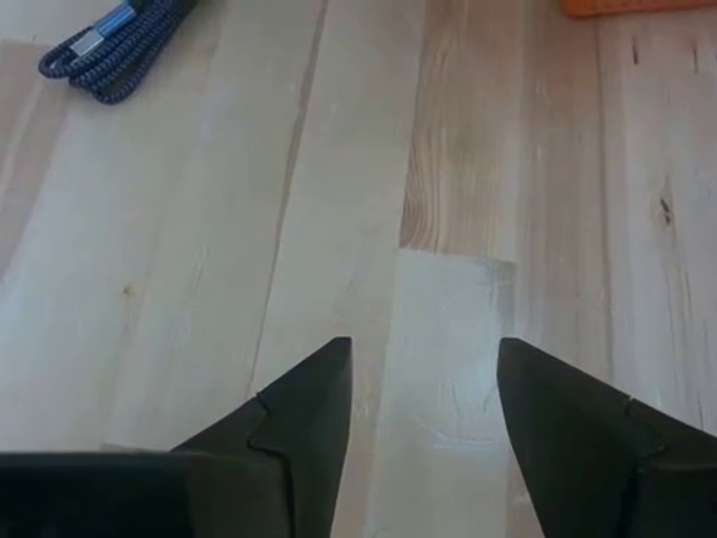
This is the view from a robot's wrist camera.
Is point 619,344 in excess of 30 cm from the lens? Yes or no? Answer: no
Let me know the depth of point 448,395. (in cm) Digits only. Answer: 16
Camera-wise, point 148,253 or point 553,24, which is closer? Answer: point 148,253
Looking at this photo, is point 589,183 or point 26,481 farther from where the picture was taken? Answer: point 589,183
